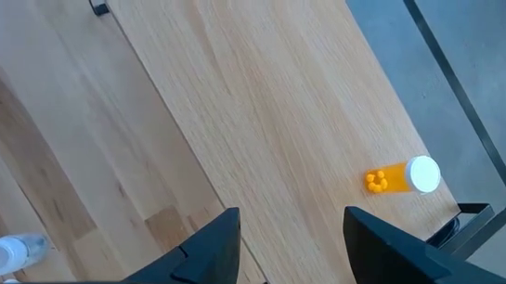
(1) What's the left-right, up-down, front-back correction to get the jaws on the bottle at (9, 253)? Give it in millimetres. Tell me briefly.
Solution: Move 238 millimetres left, 107 millimetres down and 120 millimetres forward.
